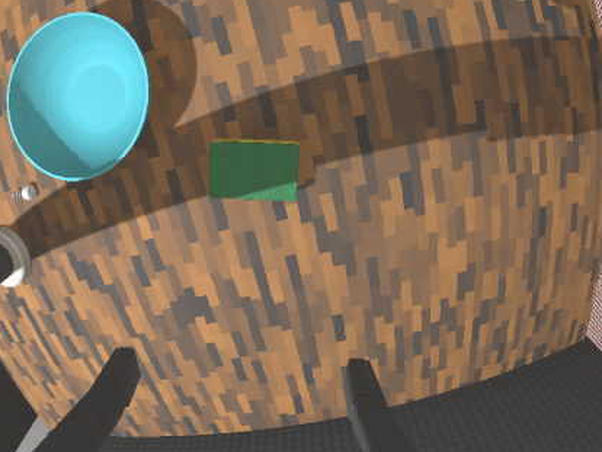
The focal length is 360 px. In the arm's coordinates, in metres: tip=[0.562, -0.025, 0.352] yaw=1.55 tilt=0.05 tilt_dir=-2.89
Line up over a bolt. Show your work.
Bolt: pixel (26, 192)
Going straight down, the gripper lands at: (265, 192)
Gap right in the image ≈ -0.300 m
Gap up in the image ≈ 0.002 m
Image right, in the arm's axes = (cos(yaw), sin(yaw)) = (cos(1.55), sin(1.55)) = (0.021, 1.000)
Image up, in the arm's axes = (-sin(yaw), cos(yaw)) = (-1.000, 0.021)
Move = gap right × image right + gap up × image up = -0.300 × (0.021, 1.000) + 0.002 × (-1.000, 0.021) = (-0.008, -0.300) m
Target = tip + move = (0.562, -0.025) + (-0.008, -0.300) = (0.554, -0.325) m
Length of the move = √((-0.008)² + (-0.300)²) = 0.300 m
Lined up before moving (within 0.02 m)? 0.300 ≥ 0.02, so no
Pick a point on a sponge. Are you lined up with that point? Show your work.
Sponge: pixel (253, 169)
Going straight down, the gripper lands at: (265, 192)
Gap right in the image ≈ -0.011 m
Gap up in the image ≈ 0.033 m
Image right, in the arm's axes = (cos(yaw), sin(yaw)) = (cos(1.55), sin(1.55)) = (0.021, 1.000)
Image up, in the arm's axes = (-sin(yaw), cos(yaw)) = (-1.000, 0.021)
Move = gap right × image right + gap up × image up = -0.011 × (0.021, 1.000) + 0.033 × (-1.000, 0.021) = (-0.033, -0.010) m
Target = tip + move = (0.562, -0.025) + (-0.033, -0.010) = (0.529, -0.035) m
Length of the move = √((-0.033)² + (-0.010)²) = 0.034 m
Lined up (within 0.02 m)? 0.034 ≥ 0.02, so no
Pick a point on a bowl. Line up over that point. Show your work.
Bowl: pixel (79, 96)
Going straight down, the gripper lands at: (265, 192)
Gap right in the image ≈ -0.217 m
Gap up in the image ≈ 0.114 m
Image right, in the arm's axes = (cos(yaw), sin(yaw)) = (cos(1.55), sin(1.55)) = (0.021, 1.000)
Image up, in the arm's axes = (-sin(yaw), cos(yaw)) = (-1.000, 0.021)
Move = gap right × image right + gap up × image up = -0.217 × (0.021, 1.000) + 0.114 × (-1.000, 0.021) = (-0.119, -0.215) m
Target = tip + move = (0.562, -0.025) + (-0.119, -0.215) = (0.443, -0.240) m
Length of the move = √((-0.119)² + (-0.215)²) = 0.246 m
Lined up before moving (within 0.02 m)? 0.246 ≥ 0.02, so no
